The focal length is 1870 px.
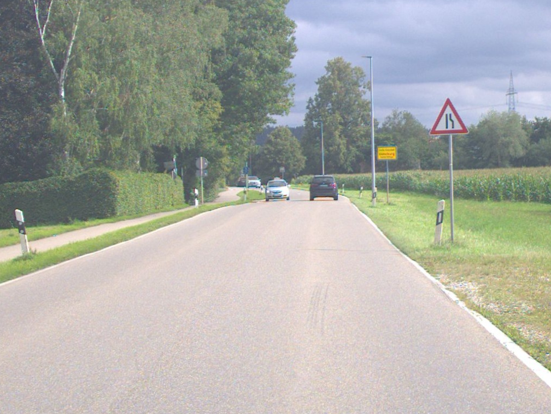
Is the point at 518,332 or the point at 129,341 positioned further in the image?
the point at 518,332

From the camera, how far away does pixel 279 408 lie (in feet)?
39.8

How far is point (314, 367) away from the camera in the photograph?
47.8 feet

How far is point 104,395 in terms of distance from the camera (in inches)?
503

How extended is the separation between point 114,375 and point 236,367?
3.54 feet

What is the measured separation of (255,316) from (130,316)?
4.39 feet

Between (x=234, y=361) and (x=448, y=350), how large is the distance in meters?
1.97

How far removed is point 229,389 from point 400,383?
48.8 inches

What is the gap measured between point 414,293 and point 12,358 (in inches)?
344

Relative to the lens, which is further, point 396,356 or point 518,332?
point 518,332

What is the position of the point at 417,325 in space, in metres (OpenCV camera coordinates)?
(1.42, 1.17, 18.69)

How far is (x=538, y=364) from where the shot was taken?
1474cm

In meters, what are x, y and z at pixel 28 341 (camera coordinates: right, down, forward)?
(-2.25, 1.22, 17.16)

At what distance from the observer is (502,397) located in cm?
1281

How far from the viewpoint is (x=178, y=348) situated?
16.1m

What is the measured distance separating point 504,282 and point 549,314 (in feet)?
15.9

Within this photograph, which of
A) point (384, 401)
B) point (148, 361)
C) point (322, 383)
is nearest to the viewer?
point (384, 401)

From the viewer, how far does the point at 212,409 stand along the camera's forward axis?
1213cm

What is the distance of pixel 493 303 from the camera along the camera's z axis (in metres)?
21.9

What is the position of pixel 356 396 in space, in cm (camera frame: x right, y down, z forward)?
(55, 127, 1272)

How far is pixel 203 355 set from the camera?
1559 cm

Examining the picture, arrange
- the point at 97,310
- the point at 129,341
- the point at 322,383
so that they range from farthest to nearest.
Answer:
the point at 97,310
the point at 129,341
the point at 322,383

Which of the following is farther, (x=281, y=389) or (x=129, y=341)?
(x=129, y=341)
